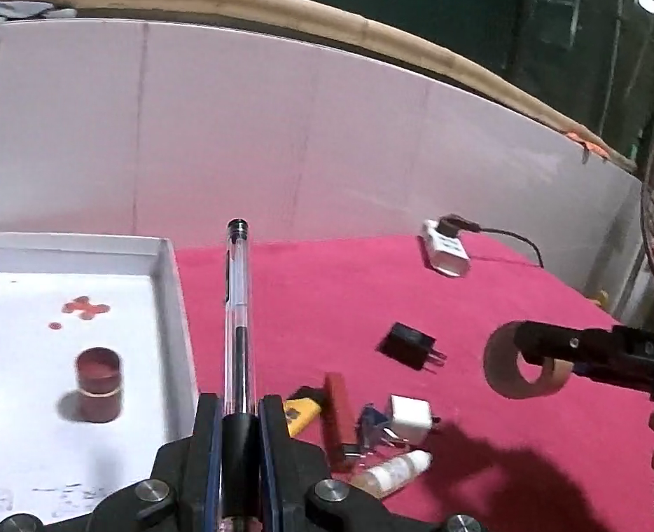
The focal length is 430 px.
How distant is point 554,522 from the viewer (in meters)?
0.243

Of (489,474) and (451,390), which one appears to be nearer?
(489,474)

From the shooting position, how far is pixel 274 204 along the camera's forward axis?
20.06 inches

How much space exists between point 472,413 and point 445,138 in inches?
17.29

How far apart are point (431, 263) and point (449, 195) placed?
180 mm

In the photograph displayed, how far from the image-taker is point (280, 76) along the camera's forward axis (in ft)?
1.449

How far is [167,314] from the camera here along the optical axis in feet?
1.097

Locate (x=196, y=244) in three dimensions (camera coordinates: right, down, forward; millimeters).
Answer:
(-146, -25, 472)

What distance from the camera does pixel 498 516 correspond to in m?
0.242

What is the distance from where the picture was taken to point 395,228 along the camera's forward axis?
25.67 inches

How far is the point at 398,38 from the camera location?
0.558m

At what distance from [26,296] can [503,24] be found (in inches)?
39.35

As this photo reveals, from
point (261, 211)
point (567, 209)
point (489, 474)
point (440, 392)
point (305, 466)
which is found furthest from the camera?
point (567, 209)

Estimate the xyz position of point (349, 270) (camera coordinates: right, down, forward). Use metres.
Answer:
(0.027, 0.005, 0.514)

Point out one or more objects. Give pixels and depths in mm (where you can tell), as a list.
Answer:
- white tray [171,297]
- dropper bottle [393,470]: 240 mm
- white plug [410,417]: 278 mm
- clear ballpoint pen [237,331]
- black plug [410,343]: 369 mm
- red block [338,417]: 274 mm

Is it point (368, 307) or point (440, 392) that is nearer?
point (440, 392)

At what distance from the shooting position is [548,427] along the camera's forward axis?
0.338 metres
